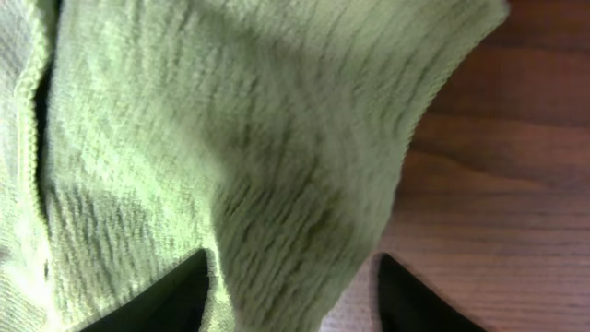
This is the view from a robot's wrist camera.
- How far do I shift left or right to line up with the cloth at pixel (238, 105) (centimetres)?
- Left by 2.1 cm
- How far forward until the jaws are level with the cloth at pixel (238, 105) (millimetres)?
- About 45 mm
